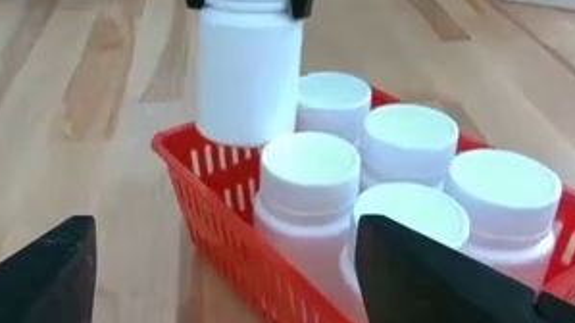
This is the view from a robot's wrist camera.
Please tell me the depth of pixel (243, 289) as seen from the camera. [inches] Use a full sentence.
Looking through the camera, pixel (243, 289) is about 10.4 in away.

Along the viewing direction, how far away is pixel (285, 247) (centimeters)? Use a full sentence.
The depth of pixel (285, 247) is 22.9 cm.

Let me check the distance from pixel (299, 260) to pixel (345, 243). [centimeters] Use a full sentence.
The 3D distance between pixel (299, 260) and pixel (345, 243) comes to 1.7 cm.

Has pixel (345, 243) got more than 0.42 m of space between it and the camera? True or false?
false

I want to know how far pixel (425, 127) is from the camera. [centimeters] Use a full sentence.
The depth of pixel (425, 127) is 25.0 cm.

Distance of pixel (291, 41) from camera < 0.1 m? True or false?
false

